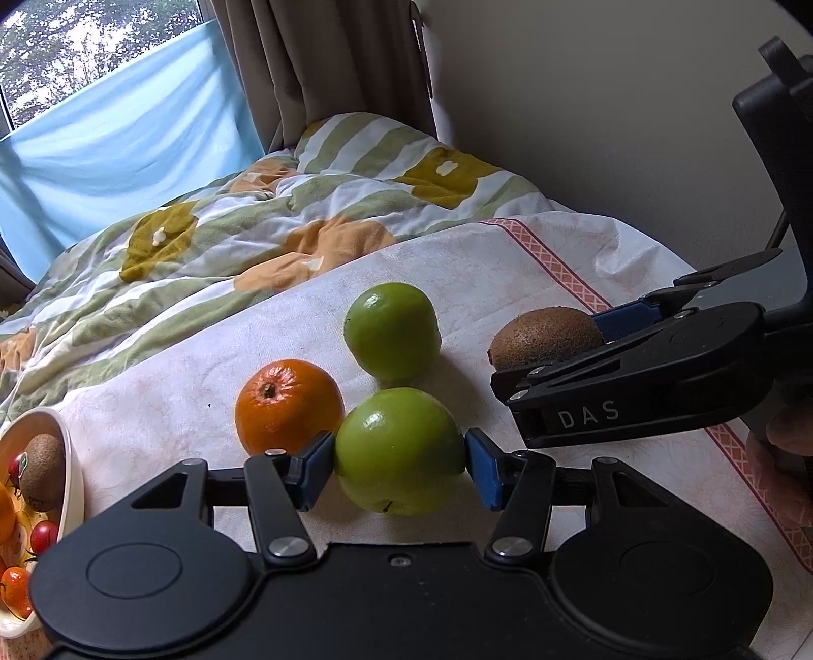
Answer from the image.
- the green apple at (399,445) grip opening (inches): 1.8
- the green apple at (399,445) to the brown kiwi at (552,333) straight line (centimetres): 10.4
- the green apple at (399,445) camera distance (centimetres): 12.5
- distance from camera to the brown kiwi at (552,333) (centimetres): 18.1
